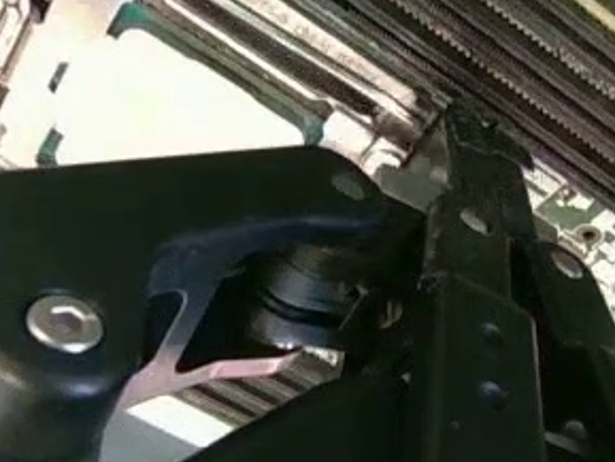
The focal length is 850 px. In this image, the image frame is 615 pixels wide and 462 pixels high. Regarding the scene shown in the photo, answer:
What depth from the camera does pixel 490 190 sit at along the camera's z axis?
0.130m

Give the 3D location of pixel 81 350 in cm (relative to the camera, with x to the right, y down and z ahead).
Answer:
(-1.8, 1.0, 7.2)

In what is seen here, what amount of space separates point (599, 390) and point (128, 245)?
0.053 meters

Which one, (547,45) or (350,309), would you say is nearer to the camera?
(350,309)

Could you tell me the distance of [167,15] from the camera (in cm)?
15.2

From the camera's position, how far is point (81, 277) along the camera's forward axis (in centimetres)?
7.9

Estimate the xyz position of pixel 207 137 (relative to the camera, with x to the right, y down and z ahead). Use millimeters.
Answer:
(-19, -18, 164)

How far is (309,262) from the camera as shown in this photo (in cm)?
10.8

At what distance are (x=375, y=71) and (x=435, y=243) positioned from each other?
53 millimetres

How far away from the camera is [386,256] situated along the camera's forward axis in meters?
0.113

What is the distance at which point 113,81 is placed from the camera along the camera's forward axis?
161mm

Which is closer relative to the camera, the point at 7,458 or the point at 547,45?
the point at 7,458

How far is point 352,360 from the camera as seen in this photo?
0.113 metres

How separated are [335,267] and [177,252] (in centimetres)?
2.7

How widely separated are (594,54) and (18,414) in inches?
4.26

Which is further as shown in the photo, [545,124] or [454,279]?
[545,124]

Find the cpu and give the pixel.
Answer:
(156, 92)

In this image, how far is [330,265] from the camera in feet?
0.358
